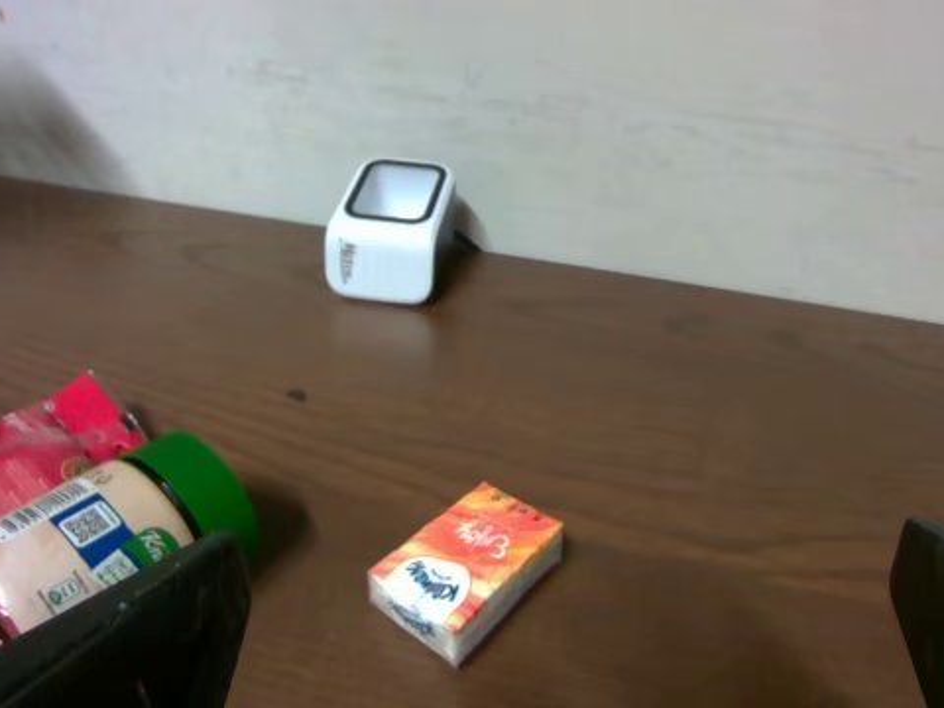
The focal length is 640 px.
(1) Along the gripper's pointing direction, would the jar at [73, 541] lie beyond a 5 inches advance?
Solution: no
(2) In image terms, is the jar at [73, 541] left of the end effector?
Solution: yes
